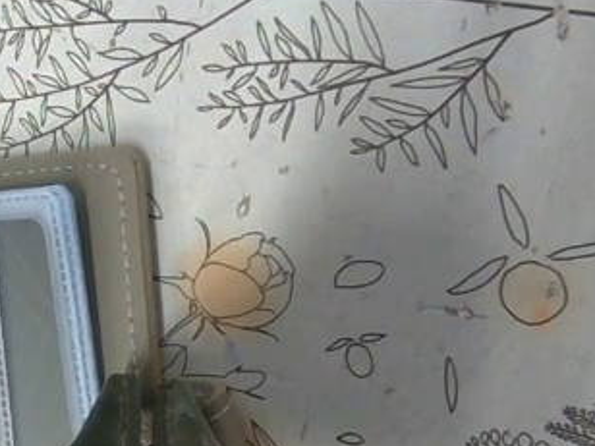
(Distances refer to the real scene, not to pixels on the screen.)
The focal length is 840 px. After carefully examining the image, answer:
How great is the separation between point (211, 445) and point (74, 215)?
0.059 meters

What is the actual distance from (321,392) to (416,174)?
0.039 metres

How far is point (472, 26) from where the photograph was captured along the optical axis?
0.127 m

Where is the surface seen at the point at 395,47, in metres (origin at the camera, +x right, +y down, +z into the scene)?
(0.014, -0.026, 0.131)

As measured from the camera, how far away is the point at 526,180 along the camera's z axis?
0.126 meters

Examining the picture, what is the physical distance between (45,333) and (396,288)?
6.5 cm

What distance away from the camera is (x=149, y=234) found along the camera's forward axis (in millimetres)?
149

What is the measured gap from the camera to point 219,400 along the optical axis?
0.147 metres

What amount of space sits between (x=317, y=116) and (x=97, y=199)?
0.043m

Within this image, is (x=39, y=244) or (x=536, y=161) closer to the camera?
(x=536, y=161)

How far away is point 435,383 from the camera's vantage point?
13.3 cm

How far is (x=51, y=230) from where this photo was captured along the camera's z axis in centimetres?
14.7

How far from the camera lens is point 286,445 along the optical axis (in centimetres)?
14.3

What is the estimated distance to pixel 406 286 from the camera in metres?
0.133

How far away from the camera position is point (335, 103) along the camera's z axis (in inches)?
5.30

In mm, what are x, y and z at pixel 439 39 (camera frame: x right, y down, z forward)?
(20, -26, 128)

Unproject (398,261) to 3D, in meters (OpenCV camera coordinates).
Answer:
(0.015, 0.006, 0.133)
